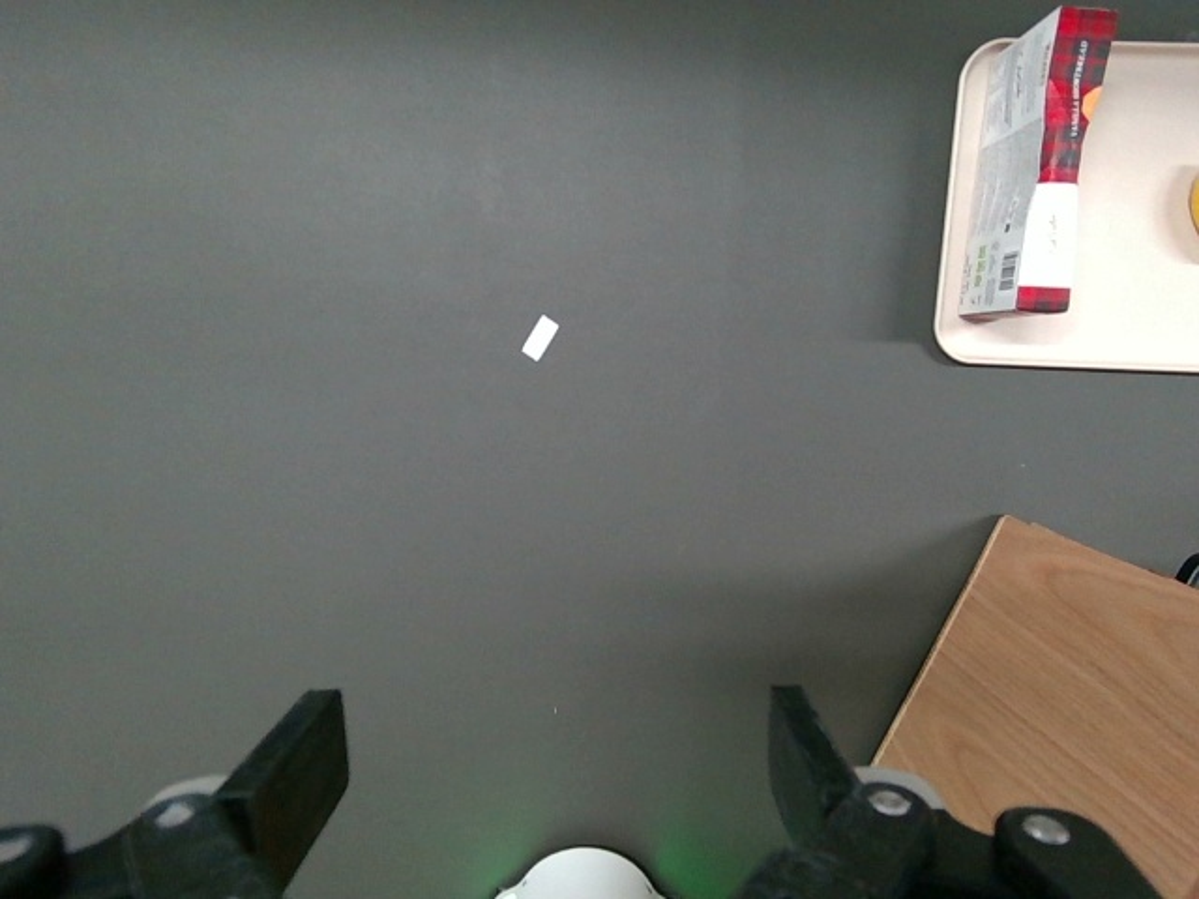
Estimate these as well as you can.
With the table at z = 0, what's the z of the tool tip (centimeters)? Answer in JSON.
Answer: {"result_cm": 50.0}
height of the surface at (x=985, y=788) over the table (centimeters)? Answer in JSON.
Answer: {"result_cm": 15.2}
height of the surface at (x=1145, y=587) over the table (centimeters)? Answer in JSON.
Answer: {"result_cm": 18.5}
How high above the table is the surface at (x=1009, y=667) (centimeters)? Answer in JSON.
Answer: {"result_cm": 11.0}
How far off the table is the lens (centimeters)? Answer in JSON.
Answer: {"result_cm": 65.4}
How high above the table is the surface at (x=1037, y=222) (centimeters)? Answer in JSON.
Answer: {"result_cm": 10.3}
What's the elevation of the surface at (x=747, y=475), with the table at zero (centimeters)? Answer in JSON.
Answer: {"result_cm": 0.0}
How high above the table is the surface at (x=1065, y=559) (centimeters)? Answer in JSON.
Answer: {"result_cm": 10.6}
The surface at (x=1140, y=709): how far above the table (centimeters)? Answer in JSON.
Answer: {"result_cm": 22.7}
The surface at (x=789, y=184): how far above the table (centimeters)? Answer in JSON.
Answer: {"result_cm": 0.0}
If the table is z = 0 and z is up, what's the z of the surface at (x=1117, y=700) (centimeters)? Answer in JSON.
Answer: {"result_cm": 20.9}
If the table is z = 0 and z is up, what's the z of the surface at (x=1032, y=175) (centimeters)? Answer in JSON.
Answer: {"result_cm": 9.5}
